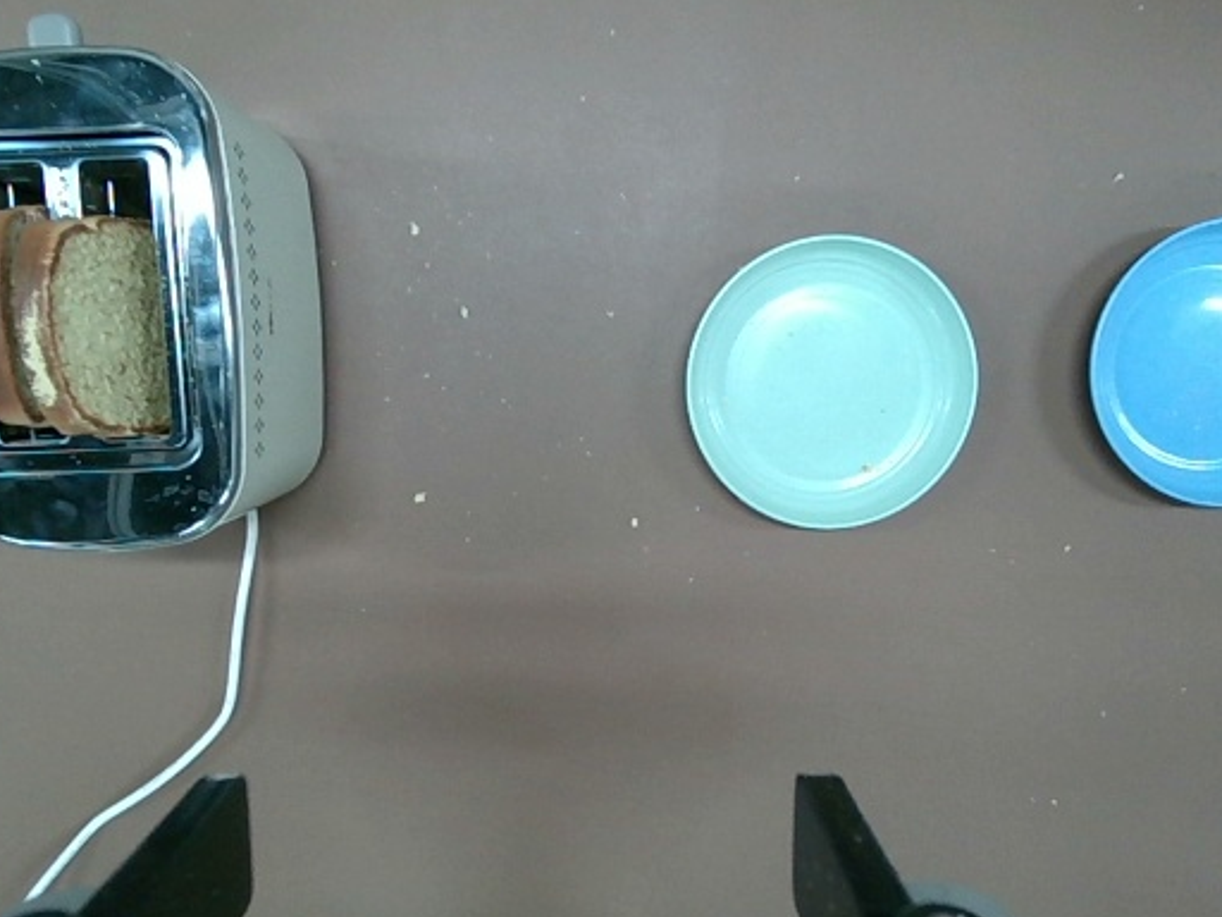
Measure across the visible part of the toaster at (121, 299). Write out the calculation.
Real size ~ 24.7 cm
Endpoints: (96, 46), (146, 545)
Size in the image = sqrt((146 - 96)**2 + (545 - 46)**2) = 501 px
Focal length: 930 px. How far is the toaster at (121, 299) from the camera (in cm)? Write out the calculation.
Depth = focal length * real size / size in the image = 930 * 24.7 / 501 = 45.9 cm
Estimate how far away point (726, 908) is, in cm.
69.1
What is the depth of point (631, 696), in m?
0.671
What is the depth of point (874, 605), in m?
0.666
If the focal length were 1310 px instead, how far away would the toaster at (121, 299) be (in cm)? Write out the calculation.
Depth = focal length * real size / size in the image = 1310 * 24.7 / 501 = 64.6 cm
